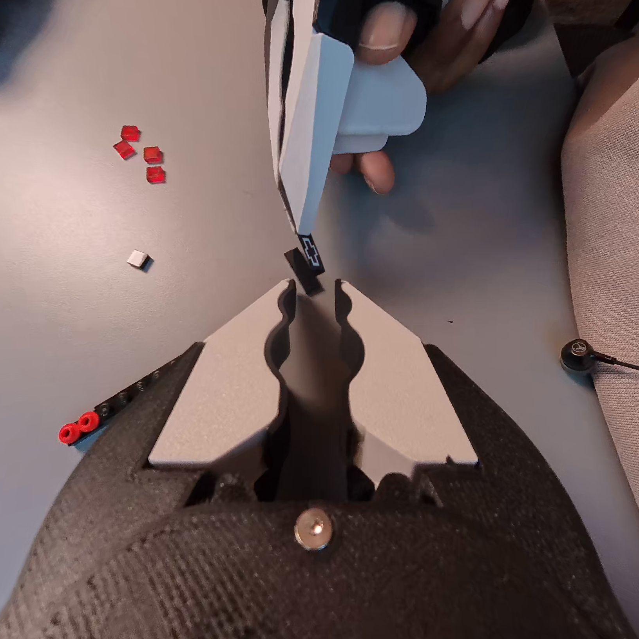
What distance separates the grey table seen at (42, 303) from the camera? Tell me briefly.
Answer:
Depth: 151 millimeters.
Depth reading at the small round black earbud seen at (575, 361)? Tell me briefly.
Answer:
Looks like 145 millimeters.
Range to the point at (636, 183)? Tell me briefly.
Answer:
142 millimeters or so.
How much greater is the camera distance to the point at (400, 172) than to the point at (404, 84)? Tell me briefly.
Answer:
57 millimeters, approximately.
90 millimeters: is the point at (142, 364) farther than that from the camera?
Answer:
Yes
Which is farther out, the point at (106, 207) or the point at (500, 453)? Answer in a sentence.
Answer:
The point at (106, 207) is more distant.
